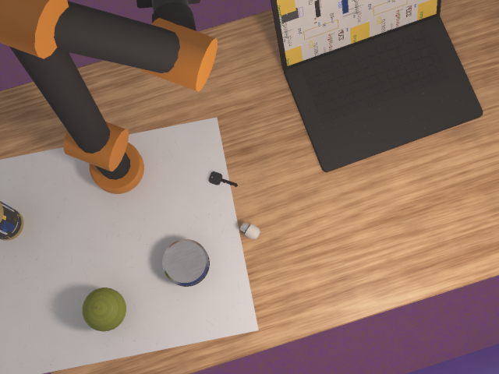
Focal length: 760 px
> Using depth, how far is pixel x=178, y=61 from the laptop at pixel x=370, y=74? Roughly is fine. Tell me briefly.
The distance is about 0.6 meters.
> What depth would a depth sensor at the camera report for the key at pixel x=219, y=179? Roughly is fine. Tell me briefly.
1.4 meters from the camera.
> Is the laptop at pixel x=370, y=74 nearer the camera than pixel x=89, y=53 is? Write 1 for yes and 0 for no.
0
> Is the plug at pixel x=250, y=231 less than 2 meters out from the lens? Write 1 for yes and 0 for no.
1
